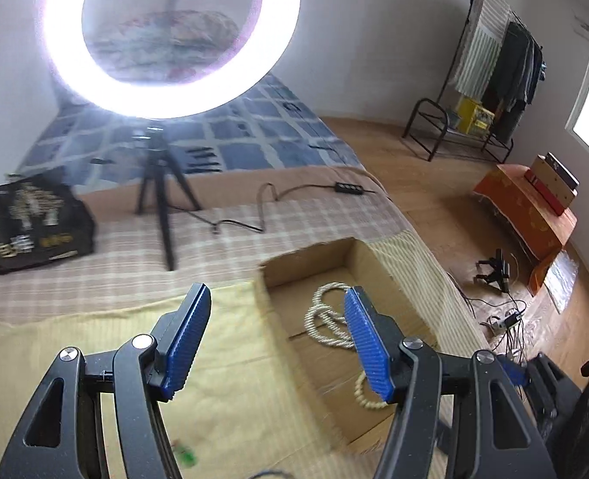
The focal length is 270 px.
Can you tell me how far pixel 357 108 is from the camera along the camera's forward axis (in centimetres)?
177.5

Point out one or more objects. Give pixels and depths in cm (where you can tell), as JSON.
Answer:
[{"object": "bracelet", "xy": [361, 394]}, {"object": "box", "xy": [374, 283], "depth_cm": 38.0}, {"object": "necklace", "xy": [324, 321]}]

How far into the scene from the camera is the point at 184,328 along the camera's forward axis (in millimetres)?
84

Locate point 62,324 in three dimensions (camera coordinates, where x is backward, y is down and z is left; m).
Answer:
(-0.246, 0.125, 0.311)

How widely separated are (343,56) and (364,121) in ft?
1.871

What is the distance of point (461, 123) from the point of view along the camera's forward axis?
1679 millimetres

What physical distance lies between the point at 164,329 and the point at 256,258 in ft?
1.073

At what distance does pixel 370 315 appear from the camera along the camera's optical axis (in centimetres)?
9.3

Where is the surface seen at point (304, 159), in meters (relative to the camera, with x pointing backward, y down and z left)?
(-0.664, -0.206, -0.028)

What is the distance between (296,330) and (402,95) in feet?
6.899

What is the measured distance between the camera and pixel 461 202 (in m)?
1.394

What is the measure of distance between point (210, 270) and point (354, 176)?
0.425 meters

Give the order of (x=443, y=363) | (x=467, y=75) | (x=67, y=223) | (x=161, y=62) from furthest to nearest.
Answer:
1. (x=467, y=75)
2. (x=67, y=223)
3. (x=161, y=62)
4. (x=443, y=363)

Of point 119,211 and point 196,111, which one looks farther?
point 119,211

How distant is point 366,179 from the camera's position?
2.084 ft

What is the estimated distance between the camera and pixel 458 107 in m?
1.651

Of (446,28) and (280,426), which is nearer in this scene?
(280,426)

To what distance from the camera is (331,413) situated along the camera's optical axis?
271 millimetres
